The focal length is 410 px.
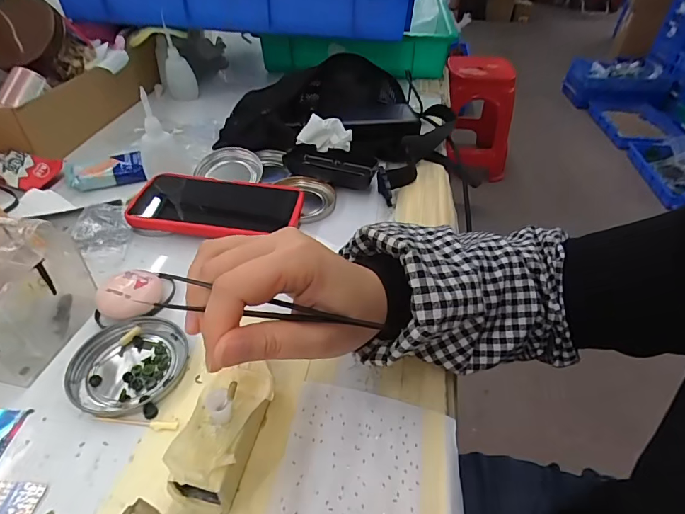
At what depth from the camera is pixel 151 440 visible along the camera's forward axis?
25.9 cm

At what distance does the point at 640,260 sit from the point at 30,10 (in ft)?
2.37

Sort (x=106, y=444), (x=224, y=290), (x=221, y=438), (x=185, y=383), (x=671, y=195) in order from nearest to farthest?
(x=224, y=290)
(x=221, y=438)
(x=106, y=444)
(x=185, y=383)
(x=671, y=195)

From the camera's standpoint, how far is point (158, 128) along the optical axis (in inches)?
17.14

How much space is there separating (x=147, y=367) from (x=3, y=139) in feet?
1.23

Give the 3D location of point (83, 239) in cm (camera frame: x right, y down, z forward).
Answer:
(-25.0, -1.7, 39.3)

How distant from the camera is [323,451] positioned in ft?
0.84

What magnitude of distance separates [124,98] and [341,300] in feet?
1.86

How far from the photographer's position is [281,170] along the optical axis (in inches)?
20.49

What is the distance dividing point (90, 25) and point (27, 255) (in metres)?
0.47

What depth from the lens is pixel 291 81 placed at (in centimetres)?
63.5

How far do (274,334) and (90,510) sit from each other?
15.4 cm

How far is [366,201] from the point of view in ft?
1.53

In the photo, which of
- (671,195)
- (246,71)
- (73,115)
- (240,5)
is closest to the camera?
(73,115)

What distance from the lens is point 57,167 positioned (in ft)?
1.59

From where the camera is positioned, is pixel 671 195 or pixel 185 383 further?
pixel 671 195

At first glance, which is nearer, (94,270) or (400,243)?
(400,243)

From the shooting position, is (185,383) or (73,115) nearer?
(185,383)

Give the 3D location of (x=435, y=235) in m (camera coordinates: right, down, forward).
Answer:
(0.068, -0.016, 0.298)

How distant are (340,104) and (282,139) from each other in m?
0.17

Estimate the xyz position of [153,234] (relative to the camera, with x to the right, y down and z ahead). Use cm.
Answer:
(-19.0, -2.2, 41.0)

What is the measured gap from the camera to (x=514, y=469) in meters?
0.43

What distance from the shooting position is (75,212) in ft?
1.40
